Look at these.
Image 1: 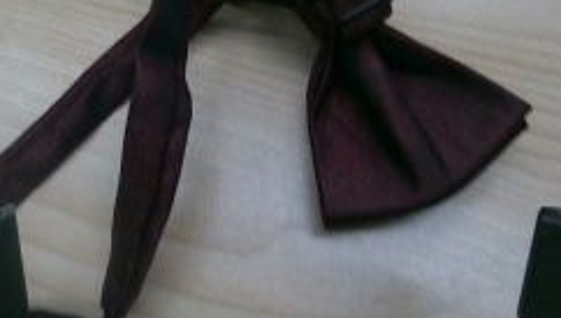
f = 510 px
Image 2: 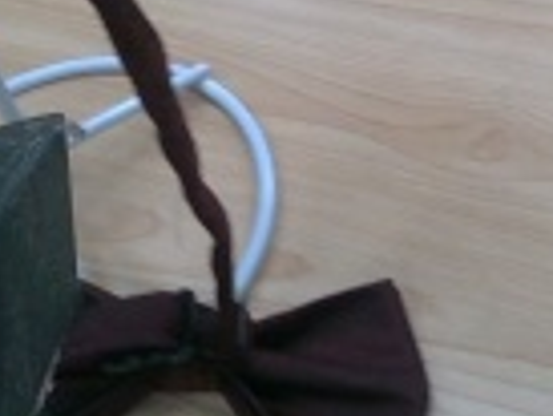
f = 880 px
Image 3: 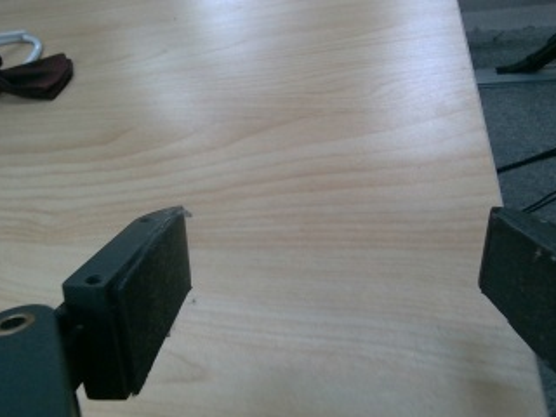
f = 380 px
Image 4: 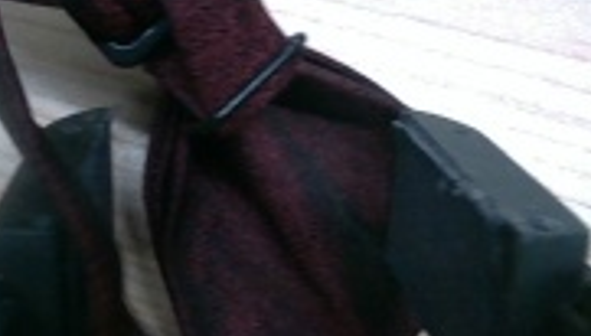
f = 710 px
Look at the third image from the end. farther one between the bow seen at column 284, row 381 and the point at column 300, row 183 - the point at column 300, row 183
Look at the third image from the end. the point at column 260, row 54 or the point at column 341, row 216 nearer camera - the point at column 341, row 216
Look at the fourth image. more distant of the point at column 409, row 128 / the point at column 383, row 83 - the point at column 383, row 83
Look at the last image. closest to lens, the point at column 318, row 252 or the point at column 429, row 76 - the point at column 318, row 252
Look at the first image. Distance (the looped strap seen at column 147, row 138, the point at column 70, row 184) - 2.9 centimeters
